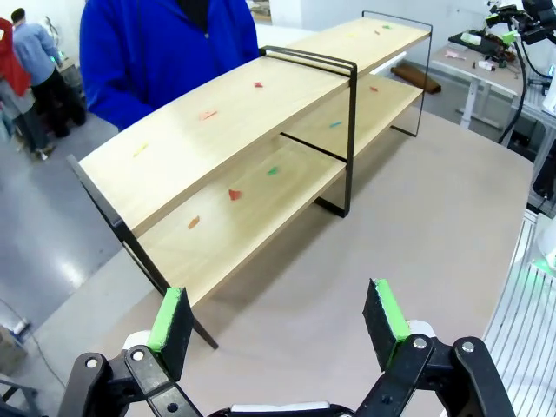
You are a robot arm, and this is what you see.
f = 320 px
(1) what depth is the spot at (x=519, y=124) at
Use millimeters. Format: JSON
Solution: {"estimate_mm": 1943}
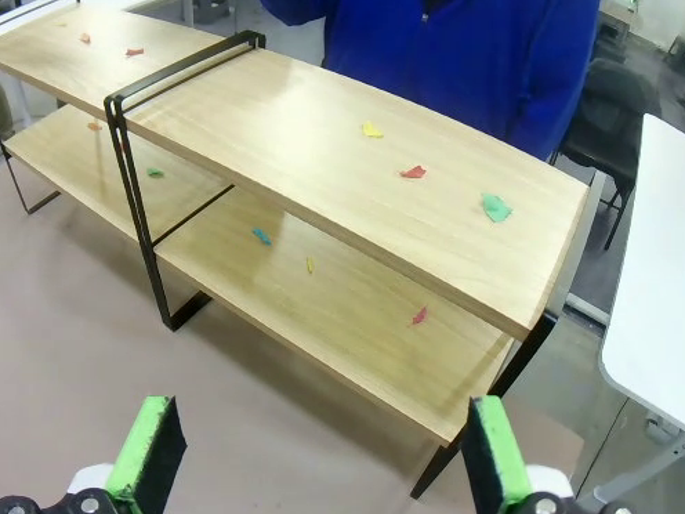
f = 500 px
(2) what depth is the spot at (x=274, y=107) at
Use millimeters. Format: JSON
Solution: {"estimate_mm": 455}
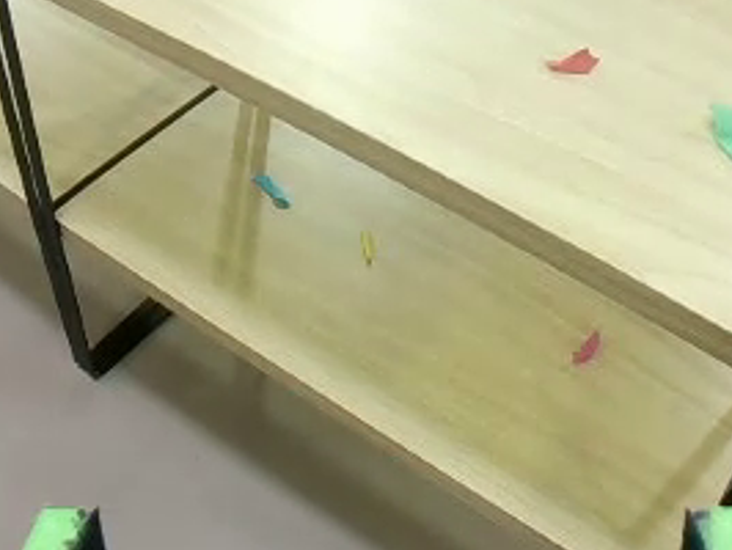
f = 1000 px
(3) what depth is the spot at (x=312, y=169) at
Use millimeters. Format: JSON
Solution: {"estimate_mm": 607}
